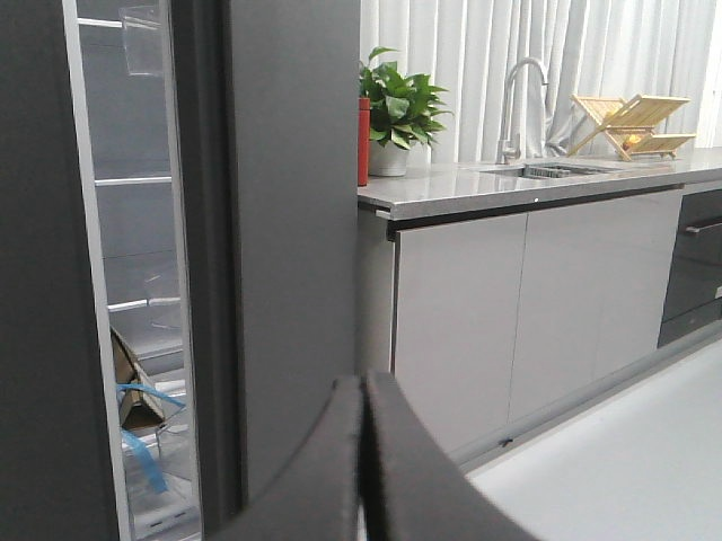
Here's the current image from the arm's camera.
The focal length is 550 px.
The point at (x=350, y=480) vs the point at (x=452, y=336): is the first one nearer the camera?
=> yes
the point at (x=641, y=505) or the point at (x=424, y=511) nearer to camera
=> the point at (x=424, y=511)
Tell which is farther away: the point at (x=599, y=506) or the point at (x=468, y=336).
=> the point at (x=599, y=506)
